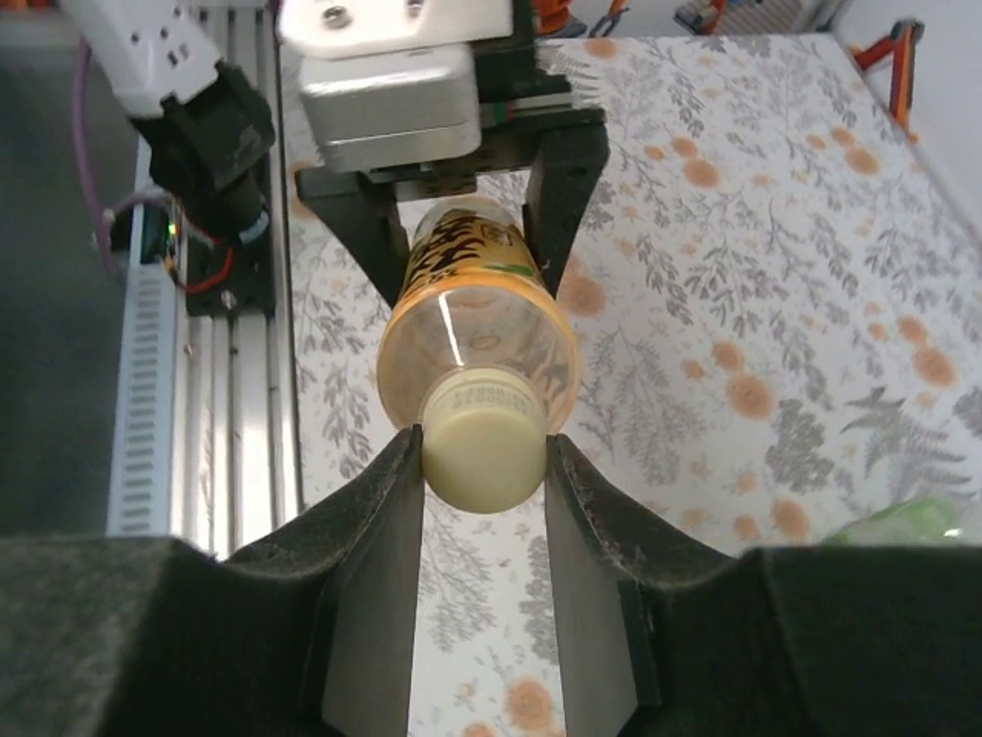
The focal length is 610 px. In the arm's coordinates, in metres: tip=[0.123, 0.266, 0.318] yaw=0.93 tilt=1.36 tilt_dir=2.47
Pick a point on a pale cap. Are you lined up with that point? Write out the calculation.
Pale cap: at (484, 442)
Spot straight below the gripper: (486, 443)
Gap right in the picture ~ -0.002 m
Gap up in the picture ~ -0.004 m
Picture right, in the arm's axes = (cos(yaw), sin(yaw)) = (cos(0.93), sin(0.93)) = (0.598, 0.802)
Picture up, in the arm's axes = (-sin(yaw), cos(yaw)) = (-0.802, 0.598)
Move = gap right * picture right + gap up * picture up = -0.002 * (0.598, 0.802) + (-0.004) * (-0.802, 0.598) = (0.002, -0.004) m
Target = tip + move = (0.123, 0.266) + (0.002, -0.004) = (0.125, 0.262) m
Length of the move = sqrt(0.002**2 + (-0.004)**2) = 0.004 m
Lined up (within 0.02 m)? 0.004 < 0.02, so yes
